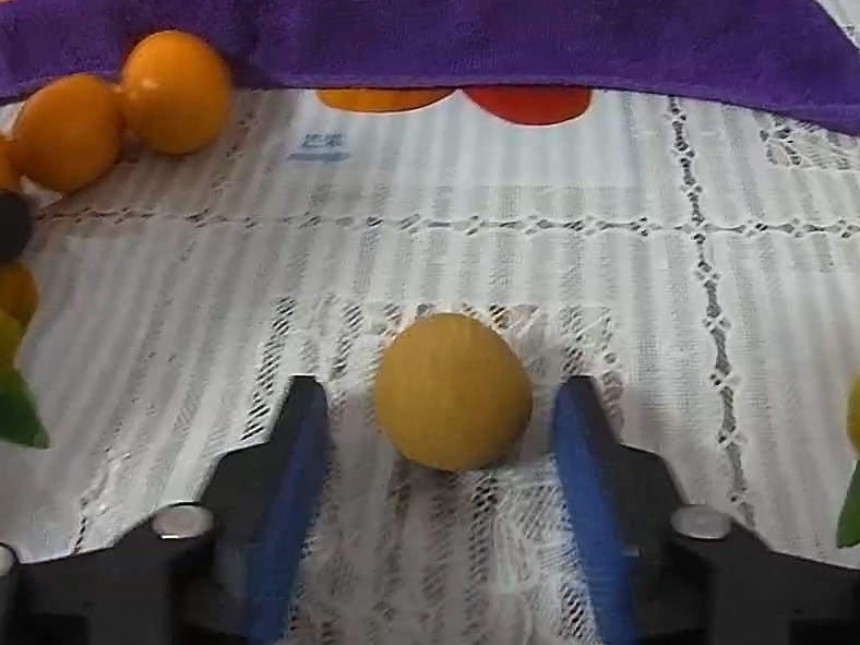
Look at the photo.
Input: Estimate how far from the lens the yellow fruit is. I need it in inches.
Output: I'd say 4.2 in.
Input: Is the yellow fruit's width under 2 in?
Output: Yes.
